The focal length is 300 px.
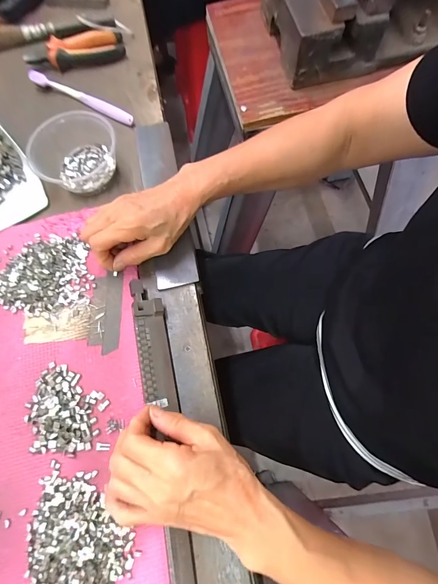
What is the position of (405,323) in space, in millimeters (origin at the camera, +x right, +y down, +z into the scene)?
(163, 27, 264)

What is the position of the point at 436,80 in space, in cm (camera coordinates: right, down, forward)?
(18.5, -18.0, 25.6)

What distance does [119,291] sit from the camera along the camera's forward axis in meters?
0.35

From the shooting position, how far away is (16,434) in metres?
0.30

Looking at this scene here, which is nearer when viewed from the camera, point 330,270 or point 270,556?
point 270,556

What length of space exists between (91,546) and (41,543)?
46 millimetres

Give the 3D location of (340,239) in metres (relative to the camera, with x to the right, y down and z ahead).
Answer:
(0.205, -0.089, 0.506)

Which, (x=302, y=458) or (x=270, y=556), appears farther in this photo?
(x=302, y=458)

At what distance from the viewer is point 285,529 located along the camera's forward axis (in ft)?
0.75

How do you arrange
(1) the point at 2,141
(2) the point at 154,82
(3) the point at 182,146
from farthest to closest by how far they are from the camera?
1. (3) the point at 182,146
2. (2) the point at 154,82
3. (1) the point at 2,141

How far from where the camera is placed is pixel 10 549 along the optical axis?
0.895 feet

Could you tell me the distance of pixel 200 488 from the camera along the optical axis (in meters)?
0.23

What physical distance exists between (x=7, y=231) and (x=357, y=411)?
0.49 meters

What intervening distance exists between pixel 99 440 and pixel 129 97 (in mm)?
461

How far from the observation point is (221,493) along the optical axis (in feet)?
0.75

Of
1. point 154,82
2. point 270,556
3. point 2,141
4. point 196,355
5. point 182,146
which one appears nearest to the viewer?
point 270,556

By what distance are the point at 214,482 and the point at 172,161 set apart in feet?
1.24

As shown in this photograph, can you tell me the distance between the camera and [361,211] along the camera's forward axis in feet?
3.70

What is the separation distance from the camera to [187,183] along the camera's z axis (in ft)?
1.05

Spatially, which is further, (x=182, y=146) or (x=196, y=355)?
(x=182, y=146)

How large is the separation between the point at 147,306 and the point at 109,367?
0.250ft

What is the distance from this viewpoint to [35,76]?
17.75 inches

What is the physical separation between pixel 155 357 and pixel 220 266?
225 millimetres
